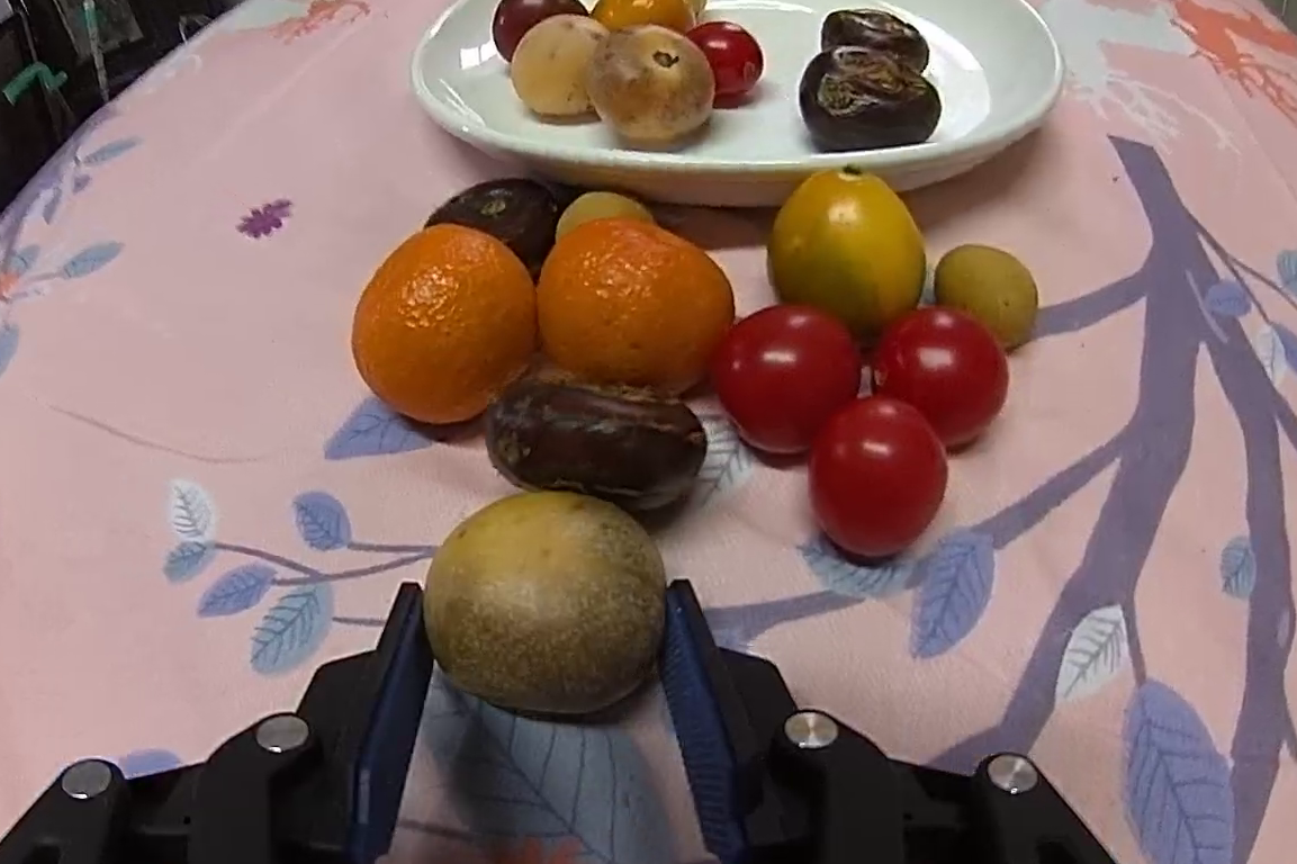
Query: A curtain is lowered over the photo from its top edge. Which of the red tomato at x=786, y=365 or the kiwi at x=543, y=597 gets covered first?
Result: The red tomato.
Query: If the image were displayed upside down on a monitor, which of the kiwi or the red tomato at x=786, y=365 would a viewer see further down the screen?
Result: The red tomato.
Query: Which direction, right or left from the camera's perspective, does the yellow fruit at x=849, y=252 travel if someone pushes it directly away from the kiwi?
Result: Right.
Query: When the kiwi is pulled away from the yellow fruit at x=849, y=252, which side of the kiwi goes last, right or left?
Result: Right.
